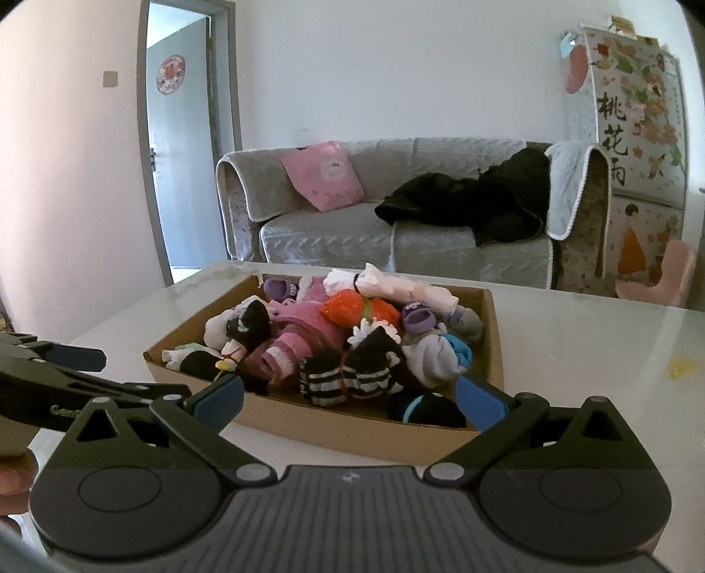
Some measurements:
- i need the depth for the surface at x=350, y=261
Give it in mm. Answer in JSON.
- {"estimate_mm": 1226}
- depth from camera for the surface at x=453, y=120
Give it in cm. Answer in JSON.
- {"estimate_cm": 144.5}
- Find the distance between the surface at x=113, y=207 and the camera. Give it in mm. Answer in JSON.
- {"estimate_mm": 1154}
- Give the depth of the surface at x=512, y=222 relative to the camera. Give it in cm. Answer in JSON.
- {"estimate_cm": 96.8}
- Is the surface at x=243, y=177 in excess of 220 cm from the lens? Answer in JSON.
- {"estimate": false}
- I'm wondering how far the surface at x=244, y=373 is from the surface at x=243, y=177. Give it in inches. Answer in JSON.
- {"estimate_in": 47.1}
